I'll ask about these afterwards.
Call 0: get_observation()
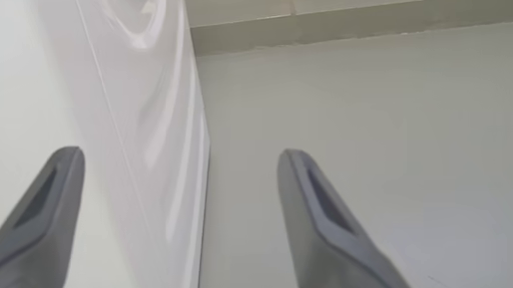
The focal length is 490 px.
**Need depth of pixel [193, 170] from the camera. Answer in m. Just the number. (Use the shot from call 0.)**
0.616

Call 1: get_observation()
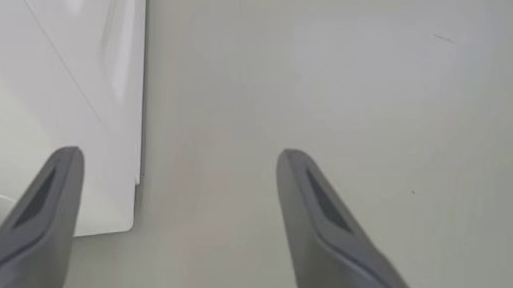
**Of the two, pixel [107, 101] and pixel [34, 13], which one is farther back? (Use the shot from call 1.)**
pixel [107, 101]

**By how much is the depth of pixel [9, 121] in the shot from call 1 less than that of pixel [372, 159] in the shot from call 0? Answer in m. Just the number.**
0.546

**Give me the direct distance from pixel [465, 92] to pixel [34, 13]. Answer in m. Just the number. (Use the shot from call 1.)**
0.330

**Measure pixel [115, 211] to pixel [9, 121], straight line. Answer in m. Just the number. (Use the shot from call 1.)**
0.125

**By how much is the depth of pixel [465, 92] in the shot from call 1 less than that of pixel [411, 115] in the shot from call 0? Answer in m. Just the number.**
0.419

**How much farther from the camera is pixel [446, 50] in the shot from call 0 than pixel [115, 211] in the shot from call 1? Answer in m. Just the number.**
0.621

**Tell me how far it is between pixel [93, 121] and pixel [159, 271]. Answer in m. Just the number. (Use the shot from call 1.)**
0.125

